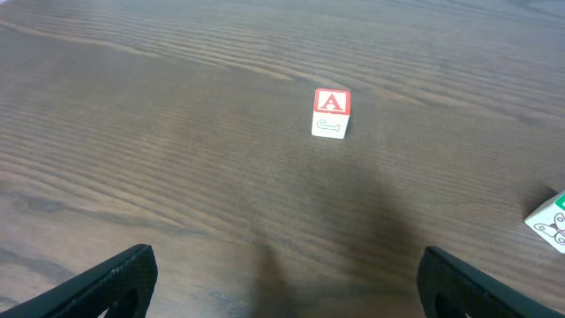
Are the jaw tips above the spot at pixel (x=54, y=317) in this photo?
Yes.

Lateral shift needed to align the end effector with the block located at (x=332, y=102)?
That's 4.1 centimeters to the right.

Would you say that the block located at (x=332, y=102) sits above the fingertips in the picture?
Yes.

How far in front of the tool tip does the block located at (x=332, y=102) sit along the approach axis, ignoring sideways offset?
Around 16.8 centimeters forward.

